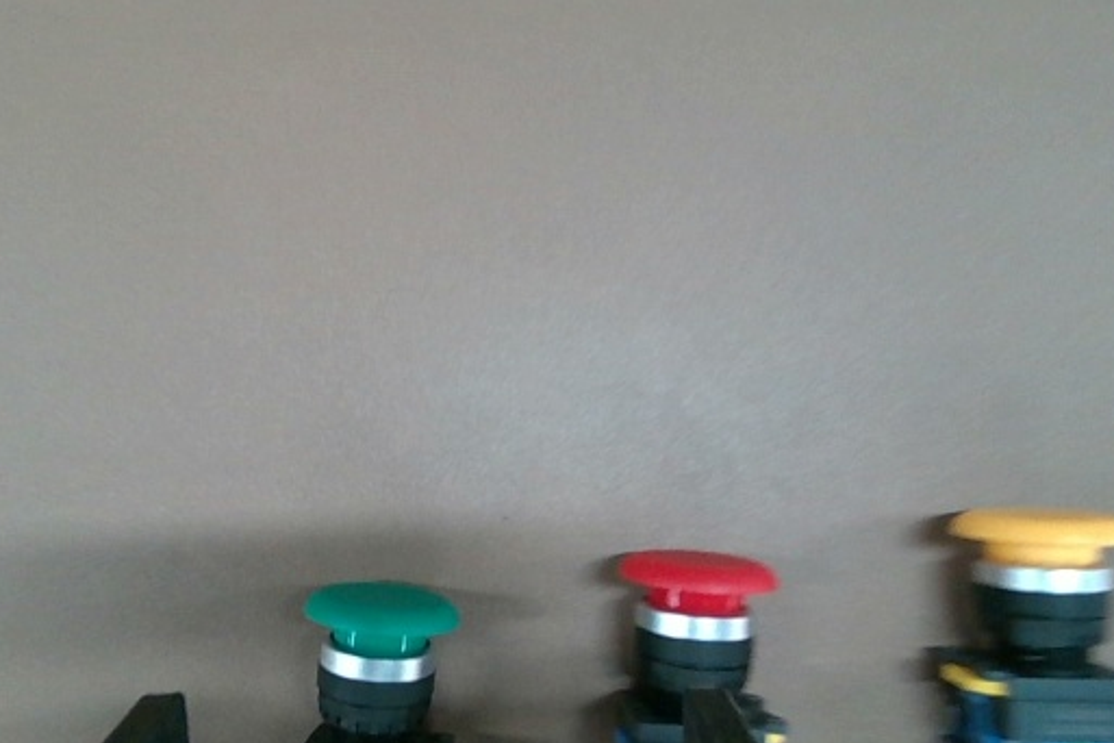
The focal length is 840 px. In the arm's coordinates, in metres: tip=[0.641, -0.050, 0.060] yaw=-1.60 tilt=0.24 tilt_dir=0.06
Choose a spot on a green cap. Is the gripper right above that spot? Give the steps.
Green cap: pixel (378, 618)
Spot straight below the gripper: (454, 650)
Offset right in the image ~ -0.016 m
Offset up in the image ~ 0.013 m
Image right, in the arm's axes = (cos(yaw), sin(yaw)) = (cos(-1.60), sin(-1.60)) = (-0.029, -1.000)
Image up, in the arm's axes = (-sin(yaw), cos(yaw)) = (1.000, -0.029)
Move = offset right * image right + offset up * image up = -0.016 * (-0.029, -1.000) + 0.013 * (1.000, -0.029) = (0.013, 0.016) m
New position = tip + move = (0.641, -0.050) + (0.013, 0.016) = (0.654, -0.034) m
Length of the move = sqrt(0.013**2 + 0.016**2) = 0.021 m
Lined up (within 0.02 m)? 0.021 >= 0.02, so no
